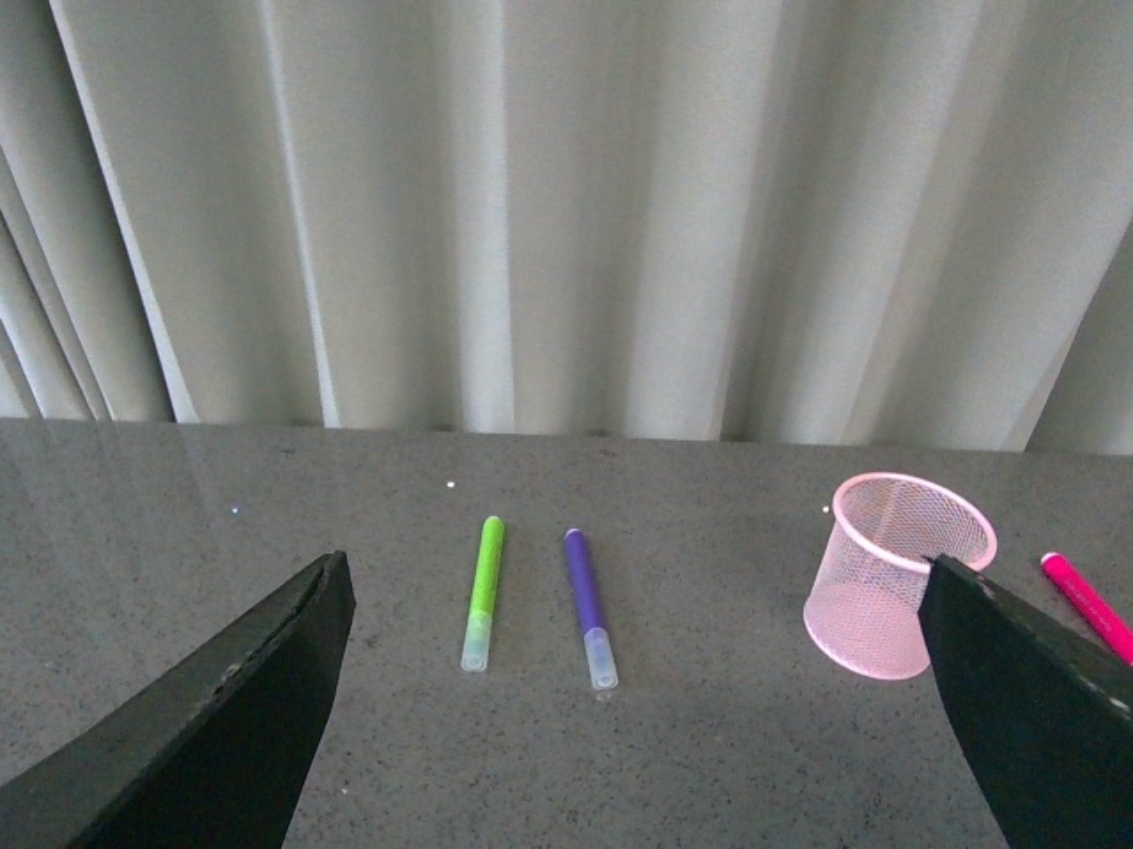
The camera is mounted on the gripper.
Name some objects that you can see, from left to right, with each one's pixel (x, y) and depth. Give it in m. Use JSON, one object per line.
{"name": "green marker", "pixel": [482, 602], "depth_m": 0.457}
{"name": "purple marker", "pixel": [602, 669], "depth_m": 0.420}
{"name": "pink mesh pen holder", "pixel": [868, 591], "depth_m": 0.402}
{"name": "gray curtain", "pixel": [901, 221], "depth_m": 0.537}
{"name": "pink marker", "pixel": [1057, 568], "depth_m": 0.513}

